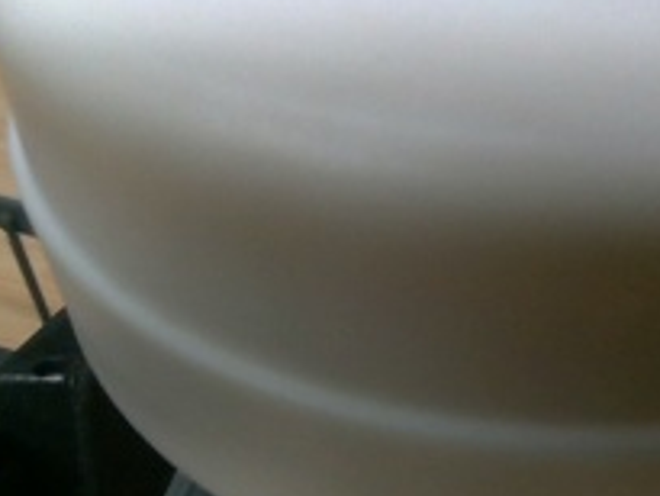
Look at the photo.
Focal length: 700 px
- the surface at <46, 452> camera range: 2.9 inches
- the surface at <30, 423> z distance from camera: 2.8 inches
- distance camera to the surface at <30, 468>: 2.9 inches
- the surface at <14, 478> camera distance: 2.9 inches
